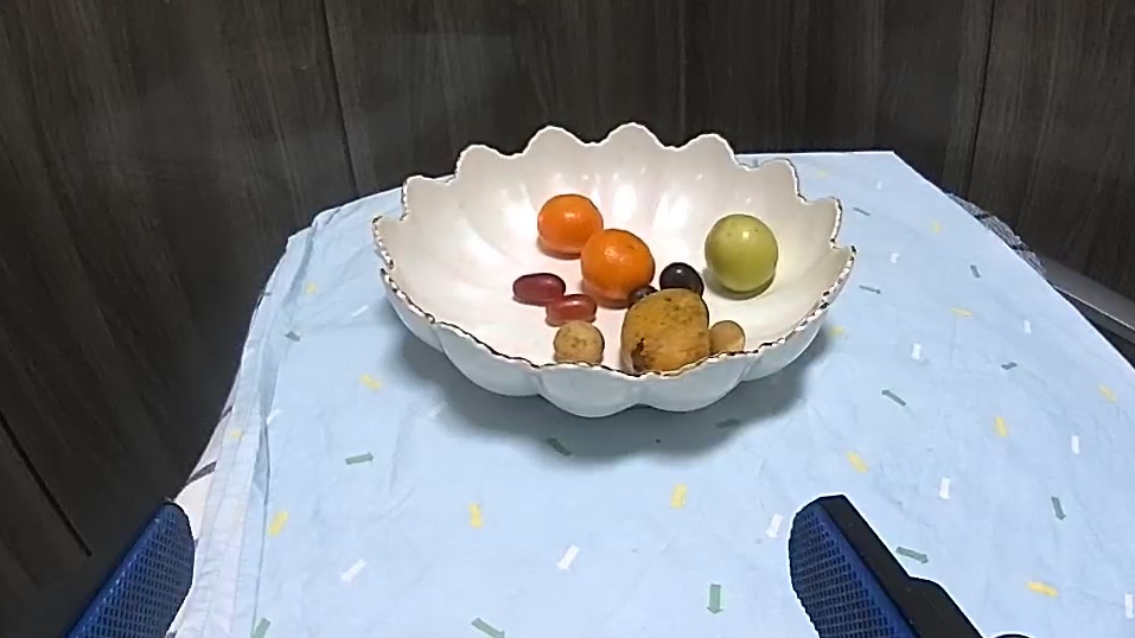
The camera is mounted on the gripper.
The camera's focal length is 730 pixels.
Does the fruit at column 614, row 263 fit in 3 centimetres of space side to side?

Nope.

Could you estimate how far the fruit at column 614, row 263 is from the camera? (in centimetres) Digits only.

43.5

